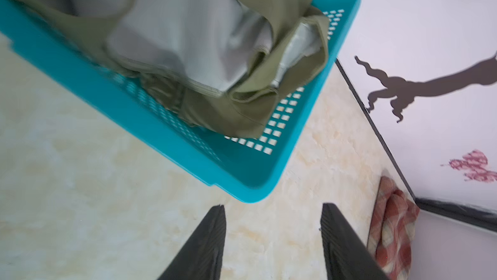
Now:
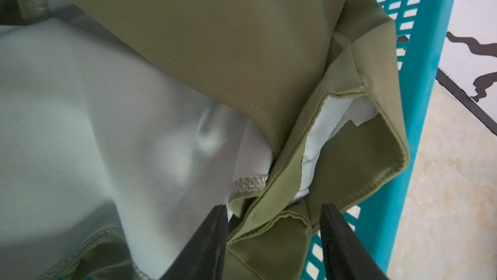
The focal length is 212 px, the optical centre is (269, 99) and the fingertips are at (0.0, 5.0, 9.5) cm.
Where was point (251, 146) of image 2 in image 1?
[265, 35]
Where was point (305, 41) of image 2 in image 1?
[287, 11]
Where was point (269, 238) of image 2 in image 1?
[254, 103]
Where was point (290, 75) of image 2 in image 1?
[279, 20]
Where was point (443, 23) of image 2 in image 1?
[345, 29]
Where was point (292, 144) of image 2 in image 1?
[282, 42]
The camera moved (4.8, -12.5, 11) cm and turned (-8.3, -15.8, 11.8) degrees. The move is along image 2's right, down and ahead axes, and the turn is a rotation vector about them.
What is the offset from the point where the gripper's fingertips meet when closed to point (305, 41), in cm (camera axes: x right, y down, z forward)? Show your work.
Match in image 1: (287, 11)
Lens distortion: small, but non-square pixels can throw off triangulation
Estimated depth ≈ 13.9 cm
Right of the camera ≈ 2.3 cm
Down from the camera ≈ -3.6 cm
Offset = (right, down, depth) - fingertips = (2.3, -3.6, 13.9) - (0.0, 5.0, 9.5) = (2.3, -8.6, 4.4) cm
Between the fingers? no
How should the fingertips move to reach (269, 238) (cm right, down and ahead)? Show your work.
Match in image 1: (254, 103)
Lens distortion: small
Corrected for the turn = (254, 103) rotated by (8.3, 15.8, -11.8) degrees = (311, 69)
Shift in y = 69 - 238 = -169 px
Pixels from centre = 69 - 99 = -30 px
Depth = (focal length * move down - pixels from centre * move ahead) / shift = (212 * (-12.5) - (-30) * 11) / (-169) = (-2650 - (-330)) / (-169) = -2320 / (-169) = 13.7 cm
Right of the camera ≈ 0.0 cm
Down from the camera ≈ 8.4 cm
Offset = (right, down, depth) - fingertips = (0.0, 8.4, 13.7) - (0.0, 5.0, 9.5) = (0.0, 3.4, 4.2) cm
Between the fingers? no
